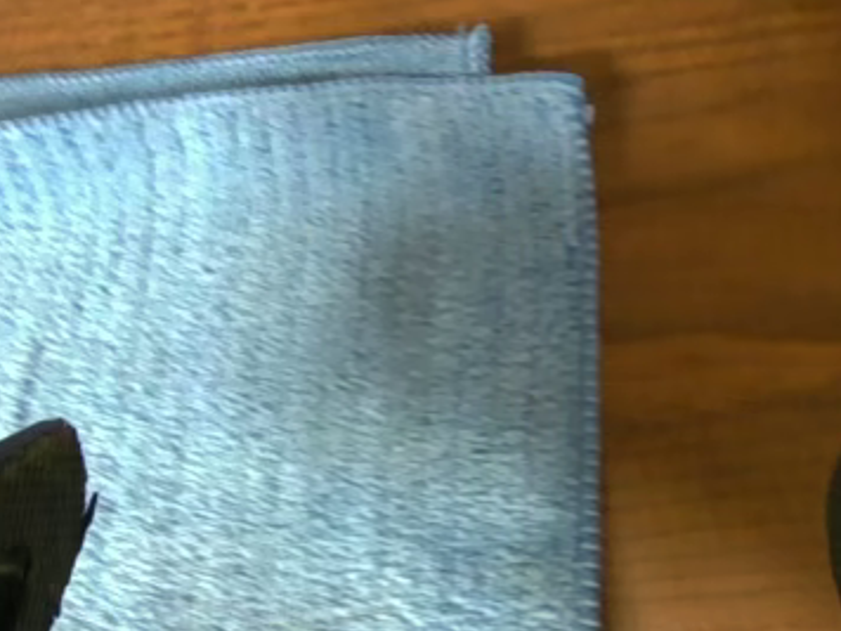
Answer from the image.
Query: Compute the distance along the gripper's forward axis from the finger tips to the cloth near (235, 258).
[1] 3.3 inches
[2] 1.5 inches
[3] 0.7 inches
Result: [1] 3.3 inches
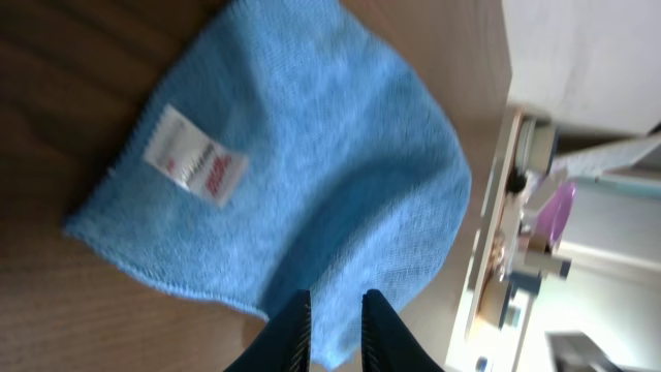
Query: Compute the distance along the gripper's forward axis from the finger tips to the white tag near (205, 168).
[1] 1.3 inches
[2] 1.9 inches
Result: [2] 1.9 inches
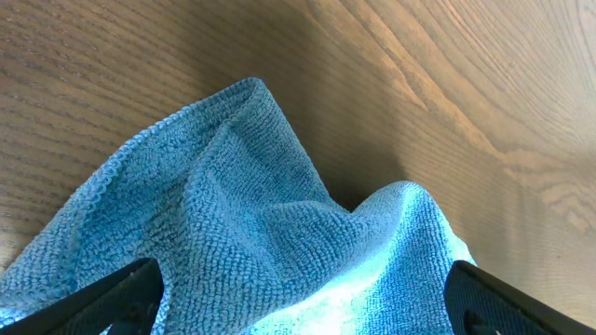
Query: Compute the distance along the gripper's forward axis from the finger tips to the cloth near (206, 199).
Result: 1.0 inches
